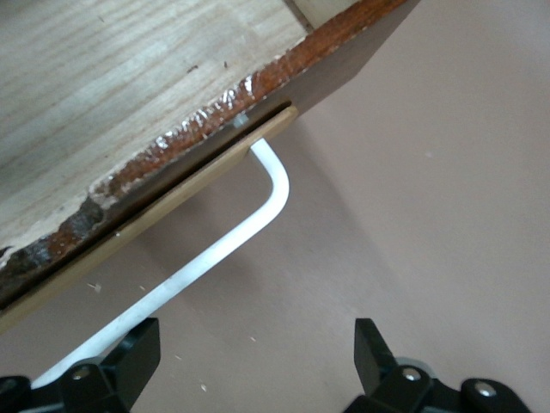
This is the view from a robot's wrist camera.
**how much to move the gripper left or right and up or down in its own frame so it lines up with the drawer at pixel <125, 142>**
Left 91 mm, then up 102 mm

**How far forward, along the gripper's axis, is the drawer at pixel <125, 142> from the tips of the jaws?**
64 mm

